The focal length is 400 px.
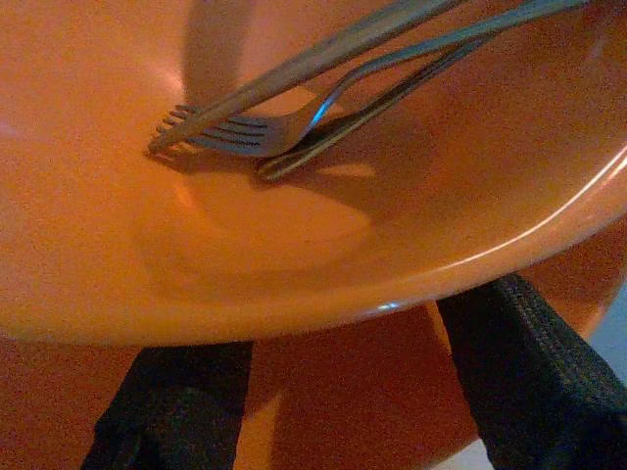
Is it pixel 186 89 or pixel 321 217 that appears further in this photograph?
pixel 186 89

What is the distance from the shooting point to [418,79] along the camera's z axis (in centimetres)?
9.9

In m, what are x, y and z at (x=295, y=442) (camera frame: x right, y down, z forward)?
(-0.004, 0.043, 0.084)

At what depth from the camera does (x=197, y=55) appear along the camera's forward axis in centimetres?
13.6

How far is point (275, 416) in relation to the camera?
0.088 m

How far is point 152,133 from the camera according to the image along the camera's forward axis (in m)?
0.119

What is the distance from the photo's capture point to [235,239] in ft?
0.326

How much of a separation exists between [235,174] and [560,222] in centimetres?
8.5

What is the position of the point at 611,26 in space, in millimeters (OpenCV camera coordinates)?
(50, -35, 67)

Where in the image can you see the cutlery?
(294, 117)

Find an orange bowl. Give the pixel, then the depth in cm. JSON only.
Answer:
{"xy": [294, 245], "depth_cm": 9.5}

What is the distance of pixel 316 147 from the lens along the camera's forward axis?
4.38 inches

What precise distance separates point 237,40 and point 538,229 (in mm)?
121

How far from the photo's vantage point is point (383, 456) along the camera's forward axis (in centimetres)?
7.9

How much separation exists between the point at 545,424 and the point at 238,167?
0.309 feet

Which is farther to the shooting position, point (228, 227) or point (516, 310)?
point (228, 227)

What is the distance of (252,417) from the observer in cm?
8.9

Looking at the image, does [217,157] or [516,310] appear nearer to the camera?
[516,310]

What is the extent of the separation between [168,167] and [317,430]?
0.079 meters
